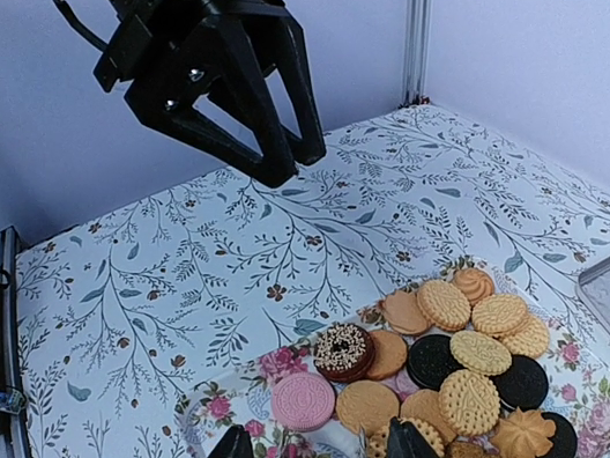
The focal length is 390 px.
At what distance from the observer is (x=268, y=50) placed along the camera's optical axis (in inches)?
7.73

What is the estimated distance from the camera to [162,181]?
55.5 centimetres

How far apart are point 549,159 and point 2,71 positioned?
0.763 meters

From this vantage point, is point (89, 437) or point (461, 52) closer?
point (89, 437)

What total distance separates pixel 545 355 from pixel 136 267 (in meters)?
0.386

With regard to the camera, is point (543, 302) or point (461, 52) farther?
point (461, 52)

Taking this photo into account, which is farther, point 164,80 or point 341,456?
point 341,456

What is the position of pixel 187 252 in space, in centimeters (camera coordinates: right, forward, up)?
(-11.9, 38.9, -2.4)

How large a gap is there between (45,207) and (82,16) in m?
0.259

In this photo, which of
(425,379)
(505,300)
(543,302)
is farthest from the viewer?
(543,302)

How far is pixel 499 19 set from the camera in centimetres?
50.9

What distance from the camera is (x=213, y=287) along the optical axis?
351mm

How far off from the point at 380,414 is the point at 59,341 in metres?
0.282

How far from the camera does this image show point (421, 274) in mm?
351

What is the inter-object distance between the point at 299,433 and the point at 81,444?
0.540ft

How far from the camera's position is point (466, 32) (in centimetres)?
57.5

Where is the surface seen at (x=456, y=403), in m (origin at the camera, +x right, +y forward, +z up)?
(0.097, 0.223, -0.111)

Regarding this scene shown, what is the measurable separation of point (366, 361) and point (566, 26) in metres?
0.527

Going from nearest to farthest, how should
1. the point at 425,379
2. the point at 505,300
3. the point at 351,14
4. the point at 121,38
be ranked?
the point at 121,38 < the point at 425,379 < the point at 505,300 < the point at 351,14

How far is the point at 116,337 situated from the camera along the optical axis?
30.7 cm

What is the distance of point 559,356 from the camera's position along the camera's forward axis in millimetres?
263

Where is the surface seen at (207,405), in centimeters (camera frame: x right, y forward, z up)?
(-7.0, 25.6, -12.5)

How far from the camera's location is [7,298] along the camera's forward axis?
33.5 centimetres
